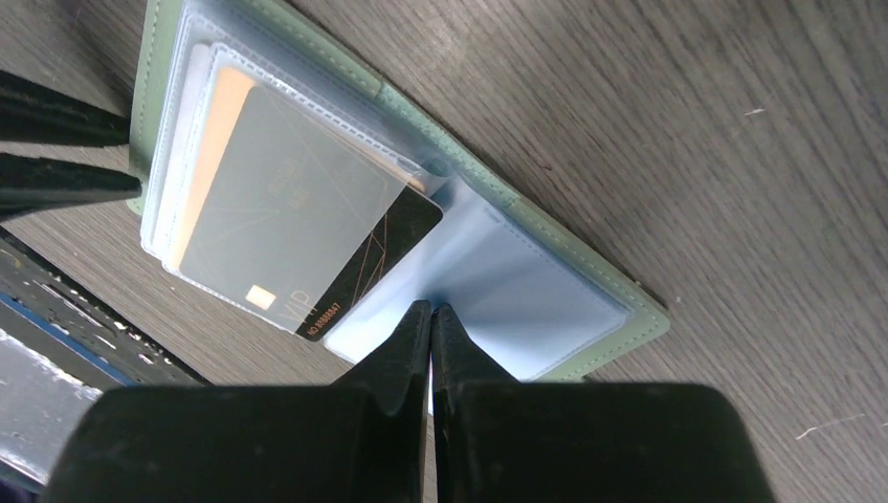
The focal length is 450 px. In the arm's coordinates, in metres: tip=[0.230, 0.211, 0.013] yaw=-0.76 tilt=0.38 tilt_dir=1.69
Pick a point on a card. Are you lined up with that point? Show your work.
Card: at (304, 217)
Spot straight below the gripper: (434, 300)
Gap right in the picture ≈ -0.032 m
Gap up in the picture ≈ 0.038 m
Picture right, in the arm's axes = (cos(yaw), sin(yaw)) = (cos(-0.76), sin(-0.76)) = (0.725, -0.689)
Picture up, in the arm's axes = (-sin(yaw), cos(yaw)) = (0.689, 0.725)
Move = gap right · picture right + gap up · picture up = -0.032 · (0.725, -0.689) + 0.038 · (0.689, 0.725) = (0.003, 0.050) m
Target = tip + move = (0.230, 0.211) + (0.003, 0.050) = (0.233, 0.261) m
Length of the move = √(0.003² + 0.050²) = 0.050 m
Lined up (within 0.02 m)? 0.050 ≥ 0.02, so no
